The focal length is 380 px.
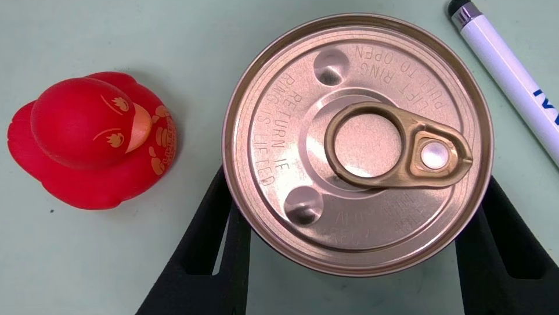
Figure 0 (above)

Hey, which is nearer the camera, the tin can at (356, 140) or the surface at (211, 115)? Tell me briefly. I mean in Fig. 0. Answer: Going with the tin can at (356, 140).
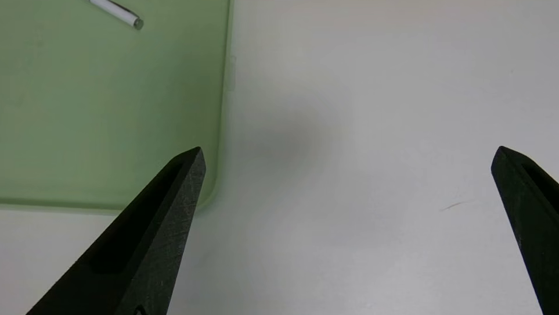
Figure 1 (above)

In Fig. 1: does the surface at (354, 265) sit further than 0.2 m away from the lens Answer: yes
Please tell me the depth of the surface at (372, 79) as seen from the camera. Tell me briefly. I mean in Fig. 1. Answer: Maybe 0.332 m.
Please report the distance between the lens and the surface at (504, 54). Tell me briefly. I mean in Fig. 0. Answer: Around 0.122 m.
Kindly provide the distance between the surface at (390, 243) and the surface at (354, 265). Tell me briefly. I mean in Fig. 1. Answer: I get 0.036 m.
